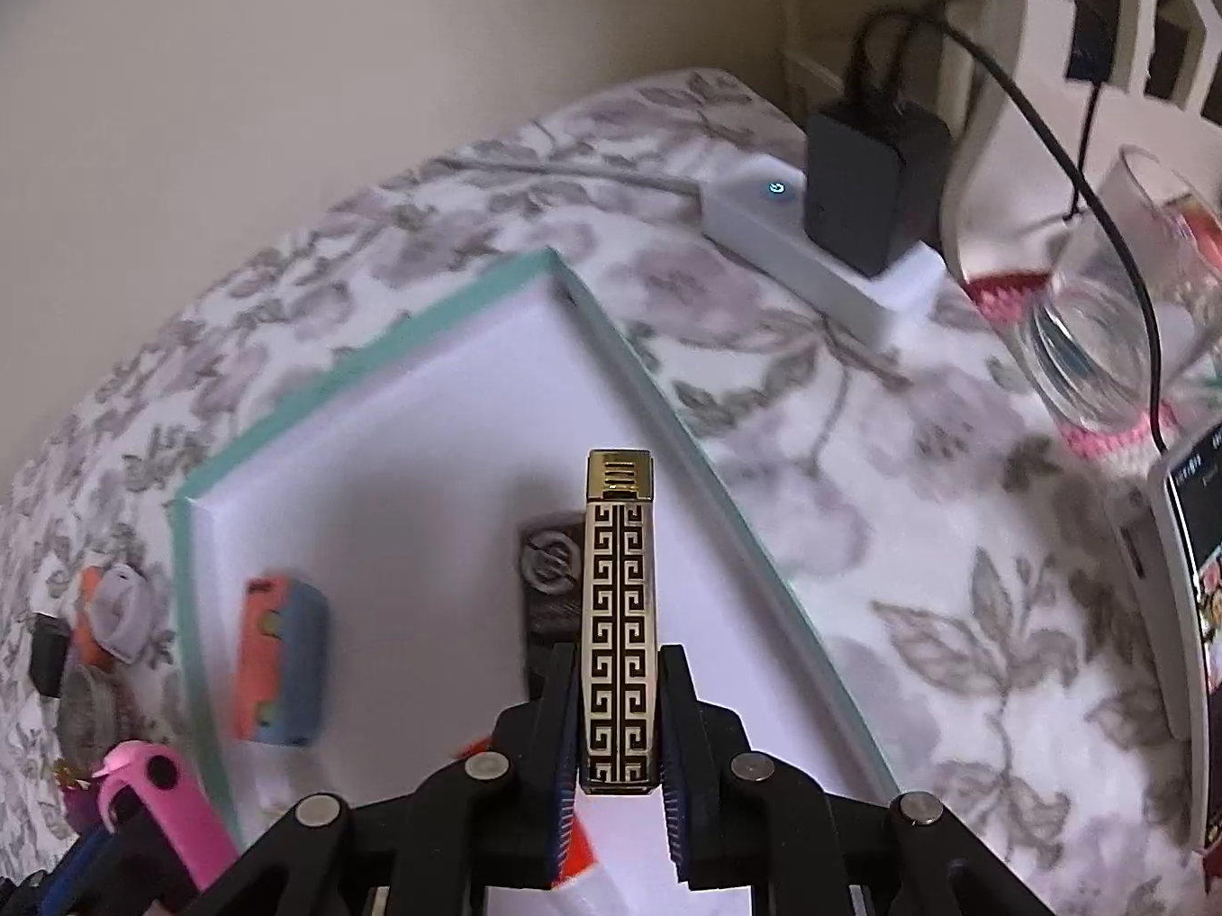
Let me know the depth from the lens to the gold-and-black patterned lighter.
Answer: 116 mm
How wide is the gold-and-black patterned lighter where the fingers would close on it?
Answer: 15 mm
